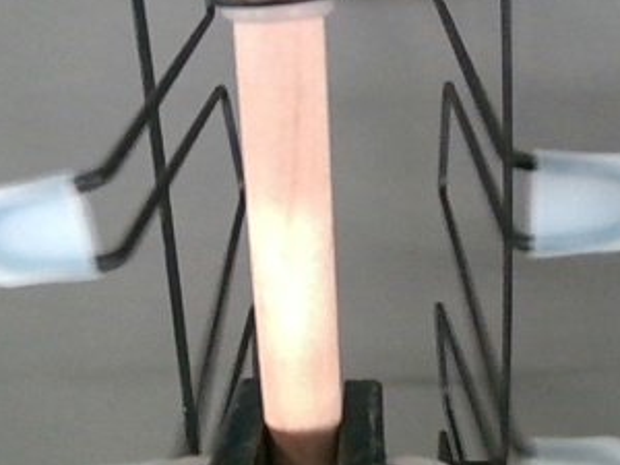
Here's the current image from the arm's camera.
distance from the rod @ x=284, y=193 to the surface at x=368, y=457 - 0.045 m
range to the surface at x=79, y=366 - 0.536 m
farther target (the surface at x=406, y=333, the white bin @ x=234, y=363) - not in this picture
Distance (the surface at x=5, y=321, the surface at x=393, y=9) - 0.312 m
